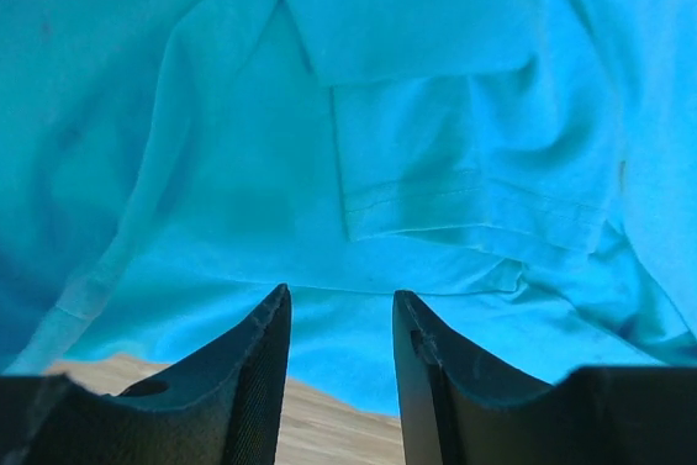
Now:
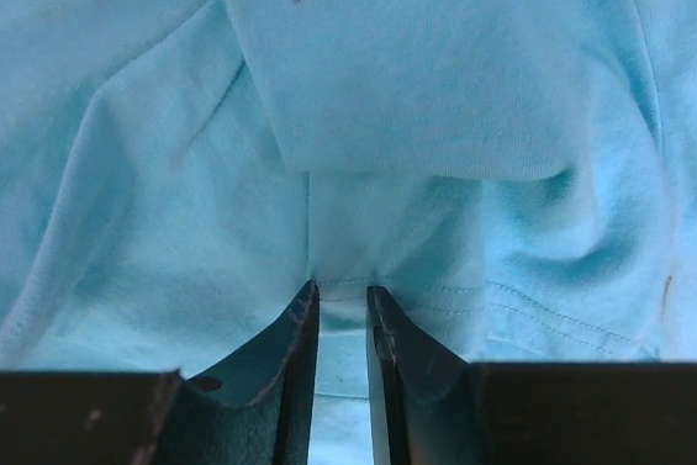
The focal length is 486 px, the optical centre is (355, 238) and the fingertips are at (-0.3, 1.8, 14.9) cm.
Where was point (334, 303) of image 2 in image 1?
[369, 209]
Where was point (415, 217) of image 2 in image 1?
[420, 121]
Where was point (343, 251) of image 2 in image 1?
[367, 154]
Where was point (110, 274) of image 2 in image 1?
[181, 192]
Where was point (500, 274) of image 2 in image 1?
[490, 169]
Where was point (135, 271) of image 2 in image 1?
[201, 188]
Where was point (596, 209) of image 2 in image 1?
[558, 101]
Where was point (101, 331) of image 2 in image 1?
[175, 245]
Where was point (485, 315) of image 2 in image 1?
[483, 207]
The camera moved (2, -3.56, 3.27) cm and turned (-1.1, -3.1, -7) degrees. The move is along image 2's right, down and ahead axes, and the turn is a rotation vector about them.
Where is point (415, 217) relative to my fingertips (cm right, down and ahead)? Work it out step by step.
Match in image 1: (420, 121)
Lens distortion: small
With the camera's turn undone = (420, 121) rotated by (1.1, 3.1, 7) degrees = (462, 120)
Shift in y = 120 − 217 = -97 px
Pixels from centre = 120 − 238 = -118 px
Depth = (focal length × move down − pixels from centre × move ahead) / shift = (486 × (-3.56) − (-118) × 3.27) / (-97) = (-1730.16 − (-385.86)) / (-97) = -1344.3 / (-97) = 13.9 cm
Right of the camera = (x − centre x) × depth / focal length = (415 − 355) × 13.9 / 486 = 1.7 cm
Down from the camera = (y − centre y) × depth / focal length = (217 − 238) × 13.9 / 486 = -0.6 cm
From the fingertips = (right, down, depth) − fingertips = (1.7, -0.6, 13.9) − (-0.3, 1.8, 14.9) = (2.0, -2.4, -1.0) cm
Between the fingers? no
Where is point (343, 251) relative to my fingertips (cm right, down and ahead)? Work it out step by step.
Match in image 1: (367, 154)
Lens distortion: small
With the camera's turn undone = (367, 154) rotated by (1.1, 3.1, 7) degrees = (404, 148)
Shift in y = 148 − 251 = -103 px
Pixels from centre = 148 − 238 = -90 px
Depth = (focal length × move down − pixels from centre × move ahead) / shift = (486 × (-3.56) − (-90) × 3.27) / (-103) = (-1730.16 − (-294.3)) / (-103) = -1435.86 / (-103) = 13.9 cm
Right of the camera = (x − centre x) × depth / focal length = (343 − 355) × 13.9 / 486 = -0.3 cm
Down from the camera = (y − centre y) × depth / focal length = (251 − 238) × 13.9 / 486 = 0.4 cm
From the fingertips = (right, down, depth) − fingertips = (-0.3, 0.4, 13.9) − (-0.3, 1.8, 14.9) = (0.0, -1.4, -1.0) cm
Between the fingers? maybe
